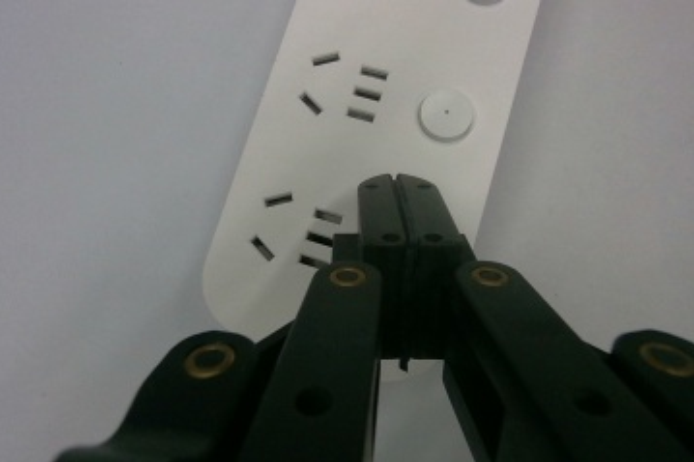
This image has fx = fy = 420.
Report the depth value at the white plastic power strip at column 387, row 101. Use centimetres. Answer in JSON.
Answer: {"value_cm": 11.6}
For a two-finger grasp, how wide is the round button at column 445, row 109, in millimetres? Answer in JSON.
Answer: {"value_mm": 14}
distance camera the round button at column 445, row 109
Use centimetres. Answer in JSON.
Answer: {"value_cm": 11.4}
